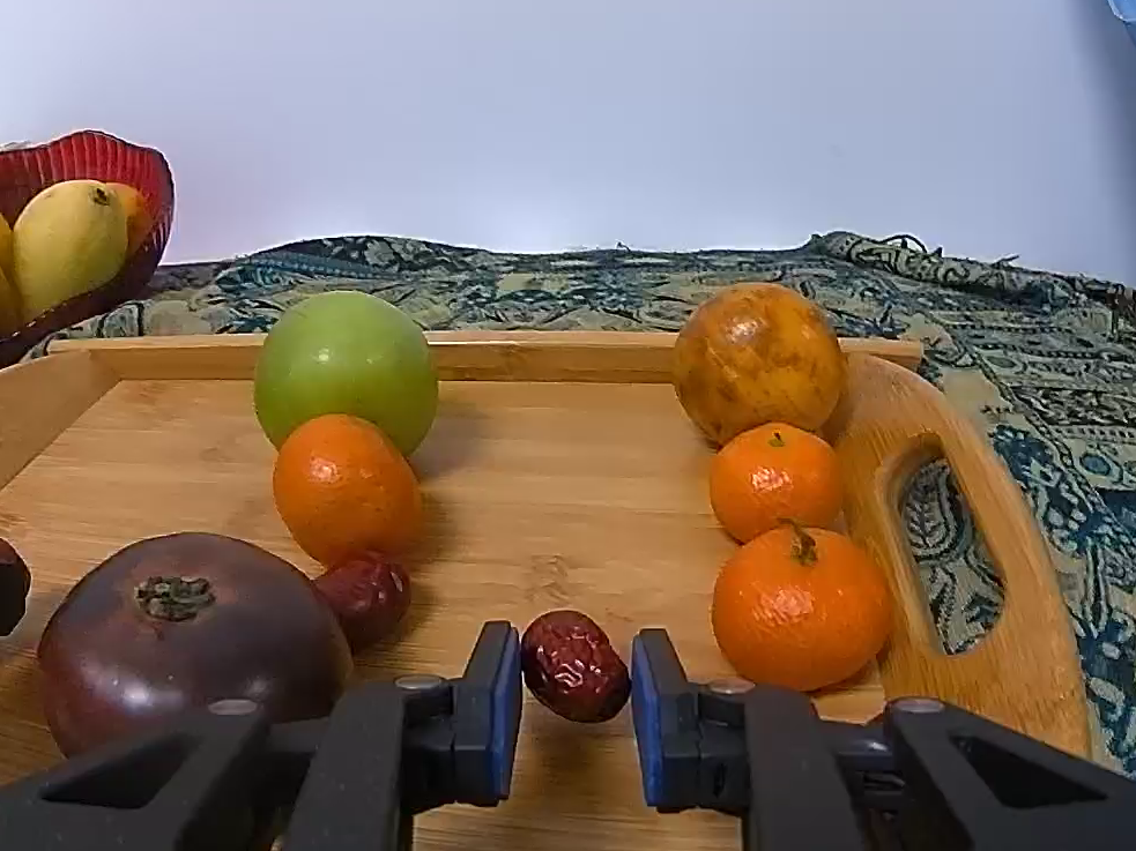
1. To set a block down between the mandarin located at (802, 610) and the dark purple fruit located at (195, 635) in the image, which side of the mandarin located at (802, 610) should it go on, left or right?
Left.
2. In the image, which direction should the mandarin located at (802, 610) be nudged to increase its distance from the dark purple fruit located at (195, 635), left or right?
Right.
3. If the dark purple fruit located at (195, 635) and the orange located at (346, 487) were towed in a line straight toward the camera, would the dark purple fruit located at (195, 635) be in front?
Yes.
